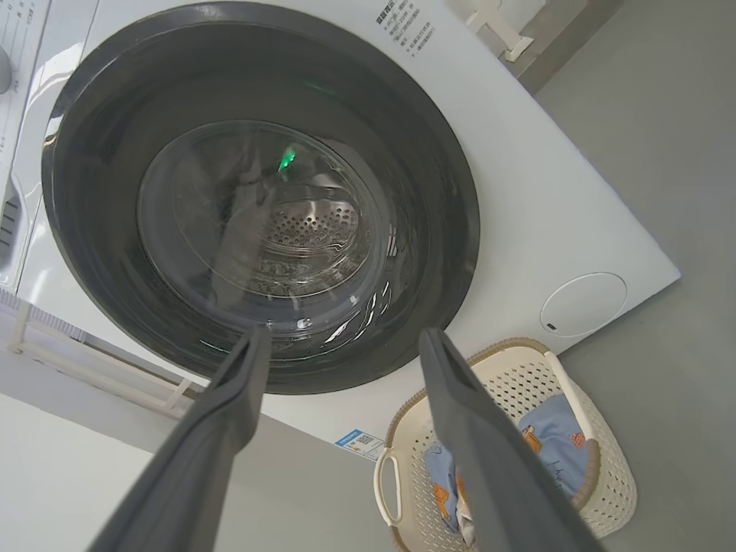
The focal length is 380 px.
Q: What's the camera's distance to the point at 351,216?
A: 47.1 cm
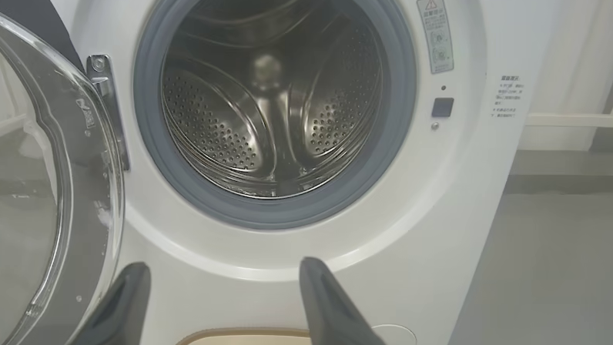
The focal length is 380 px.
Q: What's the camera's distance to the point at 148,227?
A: 49.3 cm
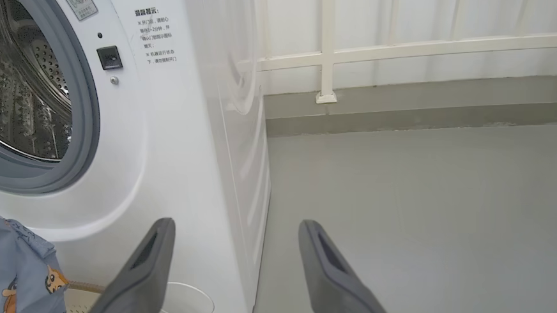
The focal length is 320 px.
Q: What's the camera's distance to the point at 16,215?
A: 42.7 cm
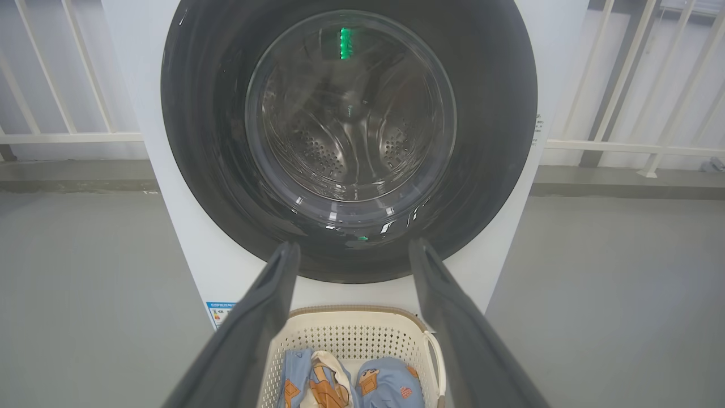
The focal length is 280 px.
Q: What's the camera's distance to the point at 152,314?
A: 67.4 cm
